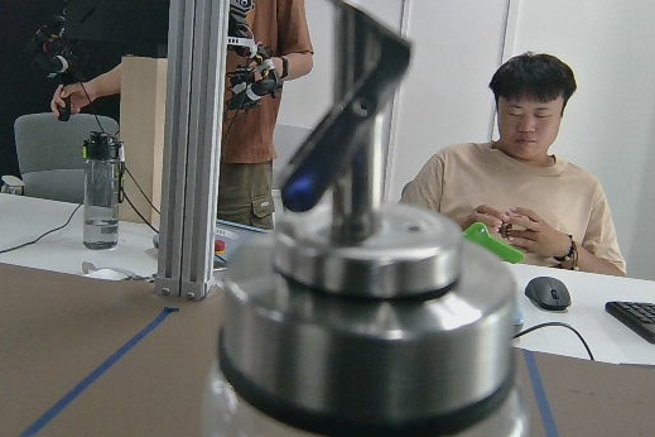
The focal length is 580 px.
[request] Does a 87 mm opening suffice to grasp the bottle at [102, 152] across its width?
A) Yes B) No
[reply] A
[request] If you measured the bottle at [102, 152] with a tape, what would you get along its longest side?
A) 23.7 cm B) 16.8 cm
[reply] A
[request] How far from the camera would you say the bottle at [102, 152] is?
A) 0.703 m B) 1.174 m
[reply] B
